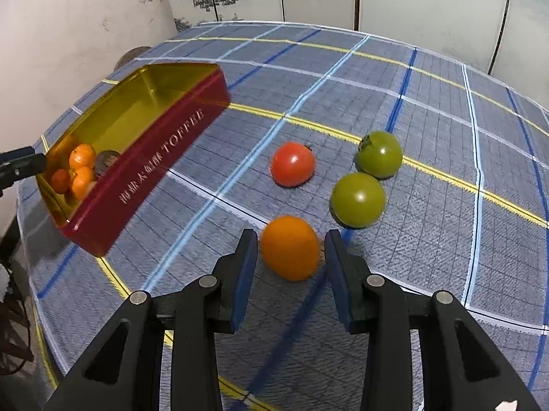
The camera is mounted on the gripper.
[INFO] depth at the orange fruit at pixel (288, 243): 124 millimeters
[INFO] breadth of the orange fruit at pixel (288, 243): 38 millimeters
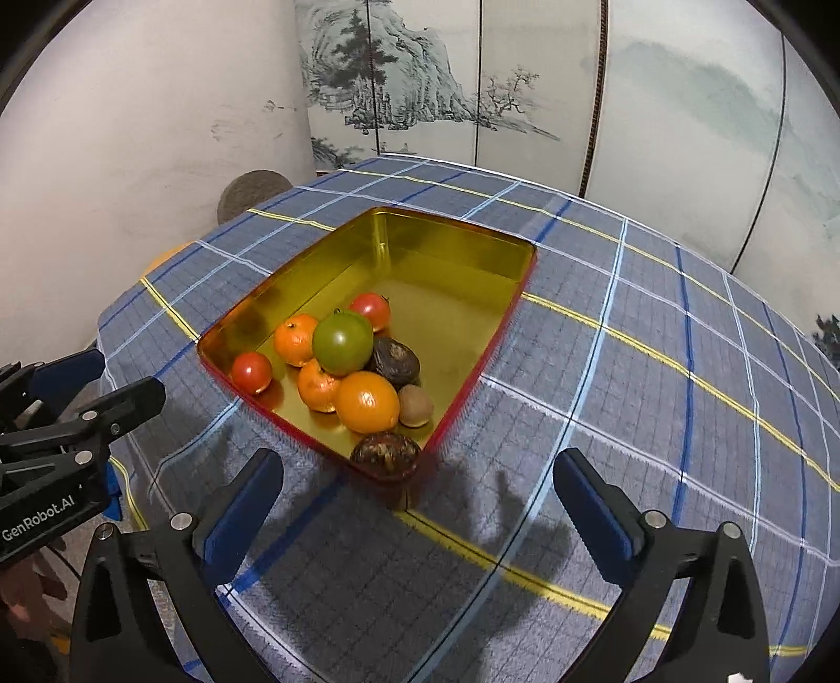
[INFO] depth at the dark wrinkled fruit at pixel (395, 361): 203 millimeters
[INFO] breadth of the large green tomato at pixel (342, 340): 36 millimeters
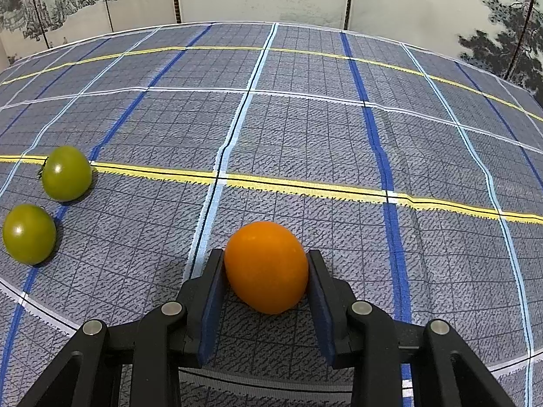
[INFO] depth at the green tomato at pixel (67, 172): 134 millimeters
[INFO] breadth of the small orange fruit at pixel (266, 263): 32 millimeters
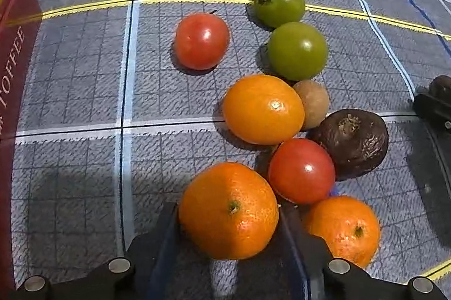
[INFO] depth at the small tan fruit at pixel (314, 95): 146 millimeters
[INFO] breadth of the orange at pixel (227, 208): 38 millimeters
